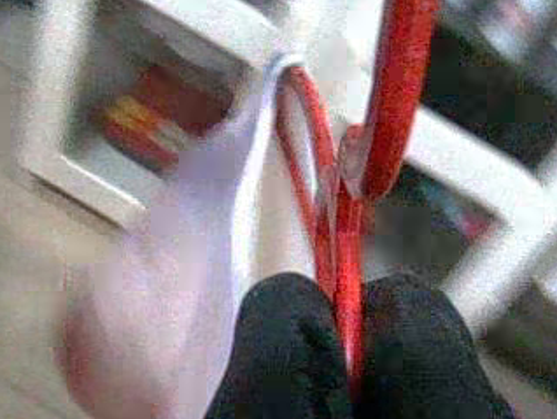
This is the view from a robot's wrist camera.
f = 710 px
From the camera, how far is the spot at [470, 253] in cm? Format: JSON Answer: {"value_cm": 87.3}
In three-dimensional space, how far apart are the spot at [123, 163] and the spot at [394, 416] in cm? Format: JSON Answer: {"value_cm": 106.2}
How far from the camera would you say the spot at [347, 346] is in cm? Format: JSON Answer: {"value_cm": 7.8}
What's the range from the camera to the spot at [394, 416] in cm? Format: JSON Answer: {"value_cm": 6.6}
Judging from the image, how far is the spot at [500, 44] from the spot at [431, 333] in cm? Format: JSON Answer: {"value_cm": 75.0}
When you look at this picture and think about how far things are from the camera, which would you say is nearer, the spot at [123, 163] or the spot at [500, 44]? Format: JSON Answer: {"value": "spot at [500, 44]"}
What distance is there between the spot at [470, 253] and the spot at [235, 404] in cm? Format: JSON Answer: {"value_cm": 84.4}
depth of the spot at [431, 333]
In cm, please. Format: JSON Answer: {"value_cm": 7.4}
